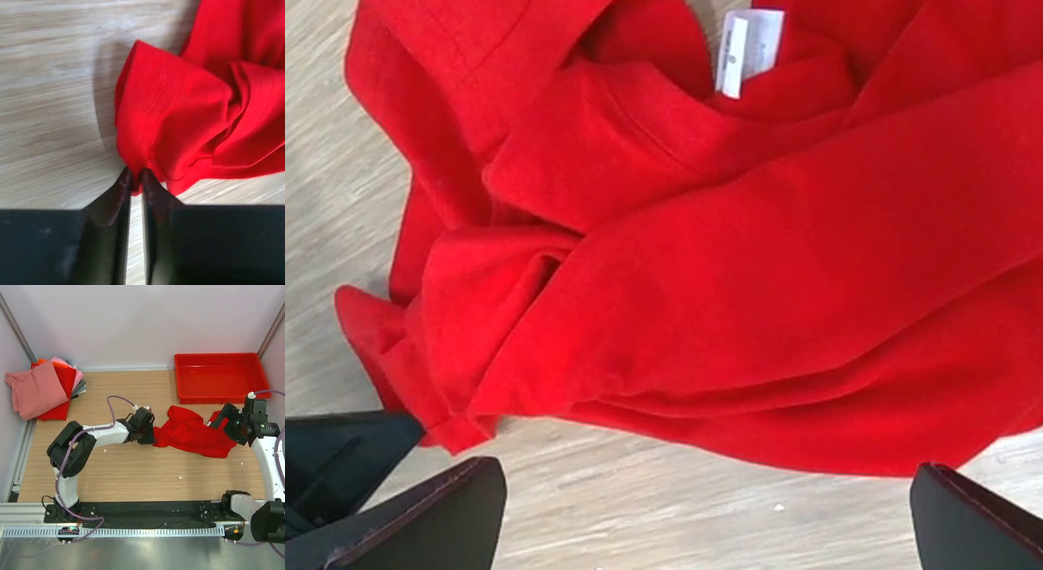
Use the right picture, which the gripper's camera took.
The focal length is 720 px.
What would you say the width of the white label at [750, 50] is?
approx. 2.0 centimeters

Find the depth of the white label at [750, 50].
approx. 24.0 centimeters

